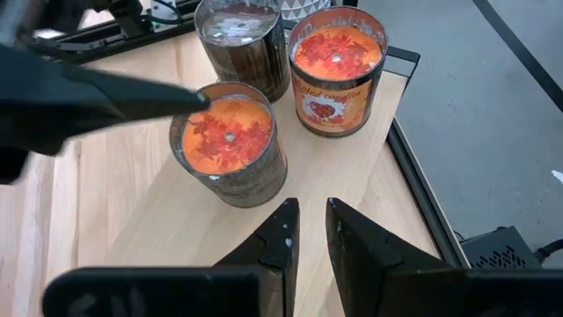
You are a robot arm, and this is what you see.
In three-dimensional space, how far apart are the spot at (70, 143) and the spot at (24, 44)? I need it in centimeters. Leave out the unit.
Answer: 46.5
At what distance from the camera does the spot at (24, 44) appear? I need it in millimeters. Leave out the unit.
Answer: 119
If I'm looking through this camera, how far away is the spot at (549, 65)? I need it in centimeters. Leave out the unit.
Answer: 143.6
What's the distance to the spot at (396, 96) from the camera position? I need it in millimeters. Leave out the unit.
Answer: 293
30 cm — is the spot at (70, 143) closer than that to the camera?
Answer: Nope
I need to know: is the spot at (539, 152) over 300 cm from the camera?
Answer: Nope
